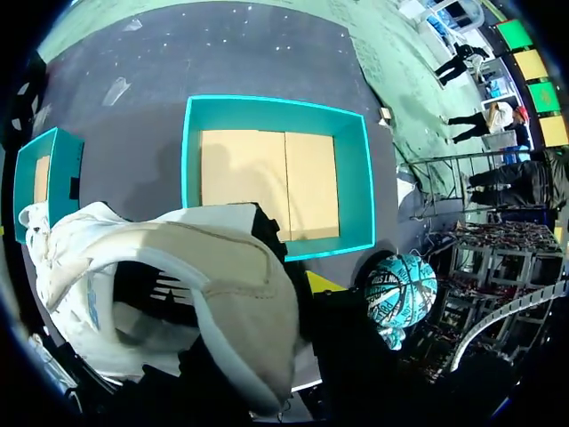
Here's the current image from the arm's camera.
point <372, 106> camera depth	1.612 metres
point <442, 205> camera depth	1.988 metres
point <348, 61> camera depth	1.540 metres
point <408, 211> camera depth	1.731 metres
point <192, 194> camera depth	0.312 metres
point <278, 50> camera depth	1.276 metres
